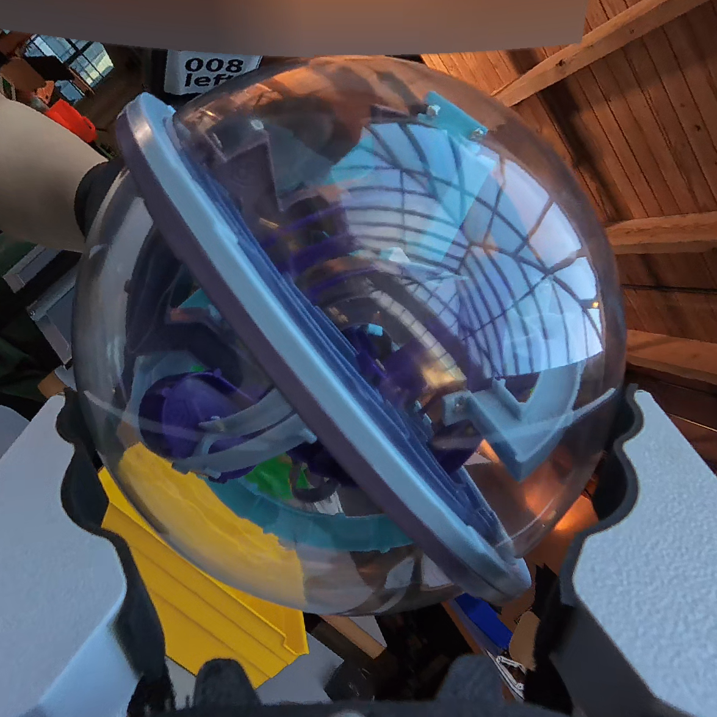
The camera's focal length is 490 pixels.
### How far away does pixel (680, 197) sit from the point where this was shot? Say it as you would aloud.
three hundred twenty-three centimetres

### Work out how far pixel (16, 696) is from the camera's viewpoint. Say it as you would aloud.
five centimetres

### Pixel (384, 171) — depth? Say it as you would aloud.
eleven centimetres

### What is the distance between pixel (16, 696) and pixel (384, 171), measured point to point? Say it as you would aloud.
ten centimetres

